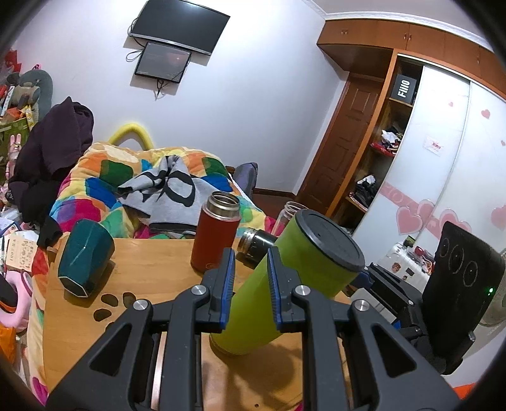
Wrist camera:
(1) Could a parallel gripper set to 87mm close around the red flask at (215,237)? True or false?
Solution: True.
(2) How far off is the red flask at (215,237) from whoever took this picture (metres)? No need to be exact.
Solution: The camera is 0.27m from the red flask at (215,237).
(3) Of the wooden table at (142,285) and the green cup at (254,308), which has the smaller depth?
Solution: Pretty sure it's the green cup.
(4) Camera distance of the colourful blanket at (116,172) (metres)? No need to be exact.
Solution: I'd say 0.62m.
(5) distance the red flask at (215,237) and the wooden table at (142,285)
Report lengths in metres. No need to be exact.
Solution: Roughly 0.13m in a straight line.
